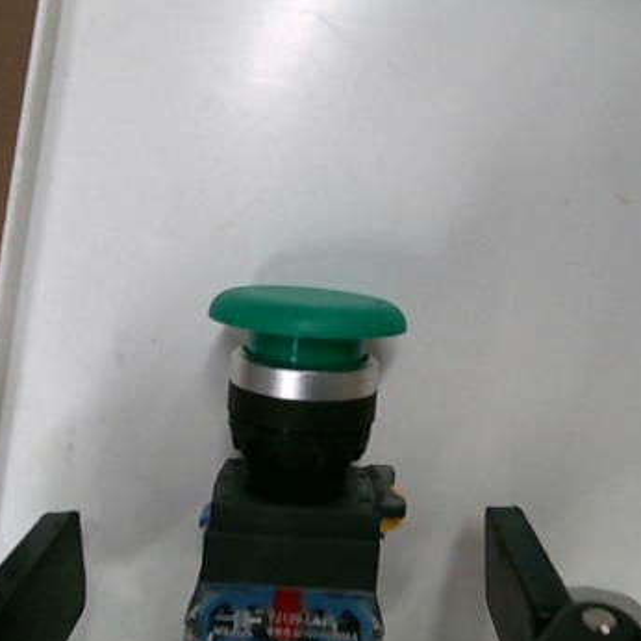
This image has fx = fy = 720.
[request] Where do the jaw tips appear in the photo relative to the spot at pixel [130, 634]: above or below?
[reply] Above
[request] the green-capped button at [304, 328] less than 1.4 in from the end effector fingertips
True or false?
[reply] False
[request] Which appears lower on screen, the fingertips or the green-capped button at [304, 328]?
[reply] The fingertips
